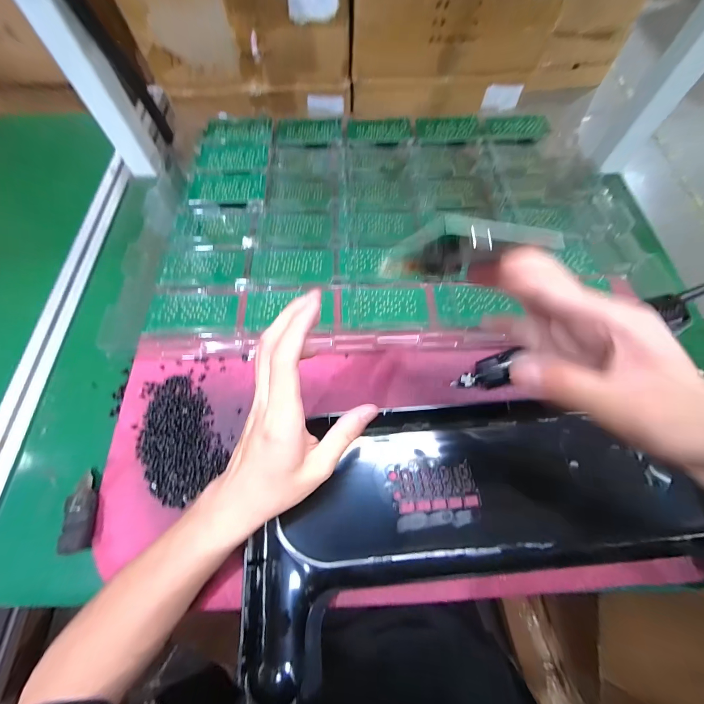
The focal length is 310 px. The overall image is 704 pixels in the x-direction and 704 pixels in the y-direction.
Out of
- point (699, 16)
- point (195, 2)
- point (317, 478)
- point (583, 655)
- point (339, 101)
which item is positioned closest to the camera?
point (317, 478)

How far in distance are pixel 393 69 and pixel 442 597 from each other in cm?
111.4

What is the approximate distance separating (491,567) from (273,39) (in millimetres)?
1114

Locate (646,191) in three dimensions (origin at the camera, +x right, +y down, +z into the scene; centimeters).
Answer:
(166.3, -90.4, 174.8)

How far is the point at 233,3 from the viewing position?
68.4 cm

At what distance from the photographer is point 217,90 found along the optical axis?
0.812 meters

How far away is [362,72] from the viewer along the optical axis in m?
0.828

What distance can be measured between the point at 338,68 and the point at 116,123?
64.5cm

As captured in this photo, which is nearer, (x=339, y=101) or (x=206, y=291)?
(x=206, y=291)

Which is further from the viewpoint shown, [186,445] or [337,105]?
[337,105]

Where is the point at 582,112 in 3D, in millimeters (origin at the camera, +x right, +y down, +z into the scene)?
(1472, -1535, 1983)

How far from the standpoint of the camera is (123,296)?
369 millimetres

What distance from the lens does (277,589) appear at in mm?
264

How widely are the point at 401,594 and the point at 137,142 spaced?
0.662 metres

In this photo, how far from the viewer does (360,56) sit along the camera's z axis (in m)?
0.800

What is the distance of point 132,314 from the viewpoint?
1.226ft

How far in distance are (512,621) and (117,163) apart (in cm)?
124.6

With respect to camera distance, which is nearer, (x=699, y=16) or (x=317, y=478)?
(x=317, y=478)

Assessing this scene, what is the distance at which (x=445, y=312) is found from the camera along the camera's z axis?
38.0cm

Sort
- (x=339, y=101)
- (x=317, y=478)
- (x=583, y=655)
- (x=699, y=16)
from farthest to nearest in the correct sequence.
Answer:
(x=339, y=101) → (x=583, y=655) → (x=699, y=16) → (x=317, y=478)

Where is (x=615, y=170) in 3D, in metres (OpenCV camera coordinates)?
(0.416, -0.286, 0.490)

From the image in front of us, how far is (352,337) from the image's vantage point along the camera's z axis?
368 millimetres

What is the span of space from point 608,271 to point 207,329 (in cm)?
51.4
